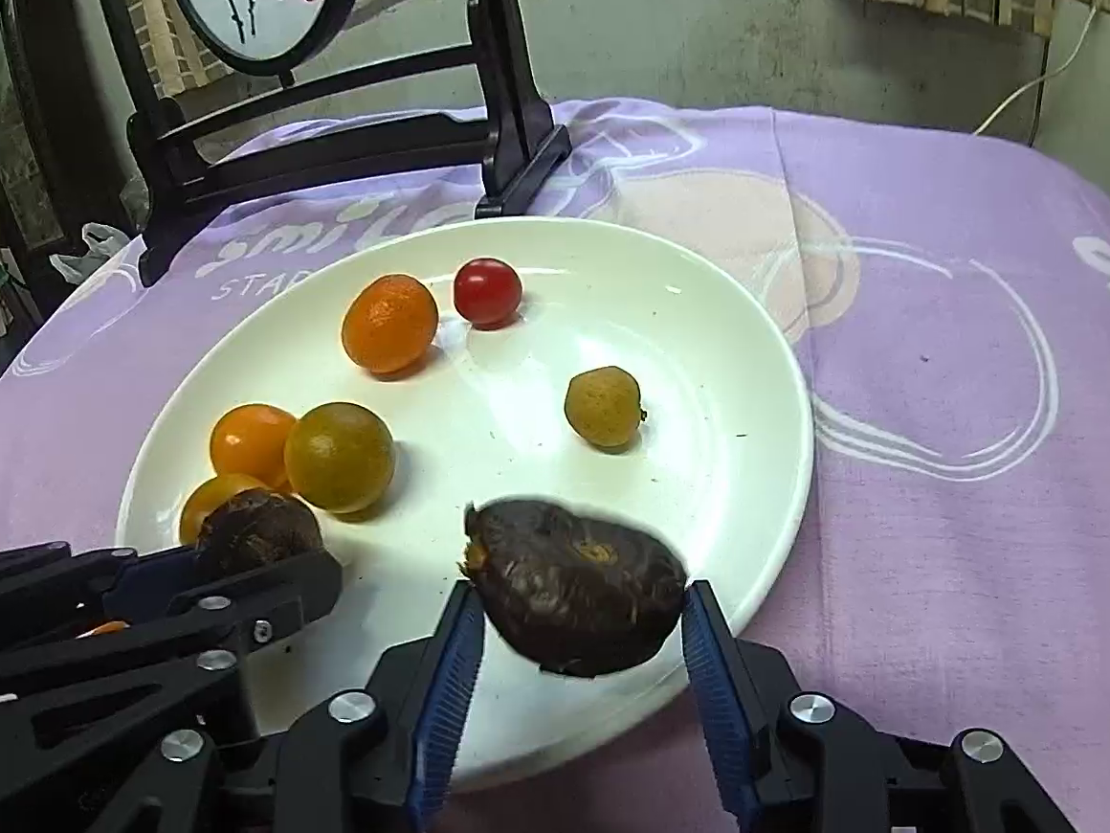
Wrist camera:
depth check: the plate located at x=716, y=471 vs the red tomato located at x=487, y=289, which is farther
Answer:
red tomato
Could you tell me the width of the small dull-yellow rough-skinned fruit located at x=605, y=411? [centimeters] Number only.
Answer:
2.5
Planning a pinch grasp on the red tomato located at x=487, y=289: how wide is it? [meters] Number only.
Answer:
0.030
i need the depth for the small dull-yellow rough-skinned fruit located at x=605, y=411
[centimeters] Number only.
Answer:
19.3
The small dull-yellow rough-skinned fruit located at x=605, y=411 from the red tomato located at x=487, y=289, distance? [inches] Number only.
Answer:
3.6
